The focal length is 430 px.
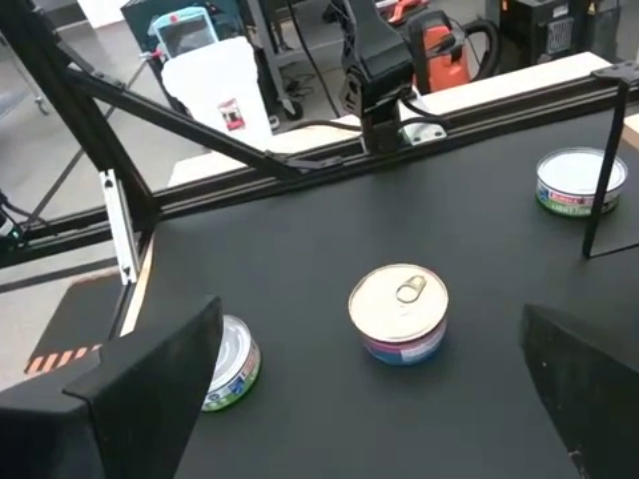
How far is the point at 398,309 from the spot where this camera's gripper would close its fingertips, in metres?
0.268

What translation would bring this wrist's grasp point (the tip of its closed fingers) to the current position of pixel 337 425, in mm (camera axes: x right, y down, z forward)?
(1, 132, 241)

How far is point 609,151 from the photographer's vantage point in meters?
0.331

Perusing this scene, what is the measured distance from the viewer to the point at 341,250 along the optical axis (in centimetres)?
49.8

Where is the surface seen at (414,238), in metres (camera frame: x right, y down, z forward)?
(0.107, -0.001, 0.482)

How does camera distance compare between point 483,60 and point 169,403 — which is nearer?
point 169,403

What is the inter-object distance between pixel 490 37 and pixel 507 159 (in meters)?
1.911

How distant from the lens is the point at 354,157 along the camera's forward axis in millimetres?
607

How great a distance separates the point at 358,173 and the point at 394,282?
9.84 inches

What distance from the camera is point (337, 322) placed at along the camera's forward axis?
425 millimetres

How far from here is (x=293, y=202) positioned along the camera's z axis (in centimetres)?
59.0

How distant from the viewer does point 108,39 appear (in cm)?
491.2

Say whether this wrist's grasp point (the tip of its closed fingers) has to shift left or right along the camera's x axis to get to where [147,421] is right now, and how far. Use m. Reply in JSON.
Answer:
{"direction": "left", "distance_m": 0.043}

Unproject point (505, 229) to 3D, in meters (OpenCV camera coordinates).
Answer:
(0.200, -0.011, 0.456)

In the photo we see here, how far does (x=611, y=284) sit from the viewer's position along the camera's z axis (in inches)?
14.80

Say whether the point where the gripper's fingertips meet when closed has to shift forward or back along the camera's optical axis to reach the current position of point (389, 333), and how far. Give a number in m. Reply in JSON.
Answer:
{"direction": "forward", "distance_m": 0.243}

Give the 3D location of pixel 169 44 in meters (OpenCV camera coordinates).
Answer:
(-0.810, -1.058, 2.363)

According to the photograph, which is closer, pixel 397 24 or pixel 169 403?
pixel 169 403

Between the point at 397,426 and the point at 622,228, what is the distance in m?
0.300

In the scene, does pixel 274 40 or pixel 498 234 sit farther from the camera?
pixel 274 40

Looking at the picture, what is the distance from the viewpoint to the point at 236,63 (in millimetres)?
2183

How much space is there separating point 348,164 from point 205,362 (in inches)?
20.75

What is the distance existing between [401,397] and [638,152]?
0.408 m

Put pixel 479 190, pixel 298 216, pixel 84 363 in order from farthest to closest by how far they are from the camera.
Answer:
pixel 298 216 > pixel 479 190 > pixel 84 363

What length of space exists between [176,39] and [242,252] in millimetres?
2221

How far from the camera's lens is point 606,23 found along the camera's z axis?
1.768m

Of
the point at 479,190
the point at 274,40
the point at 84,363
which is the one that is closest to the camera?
the point at 84,363
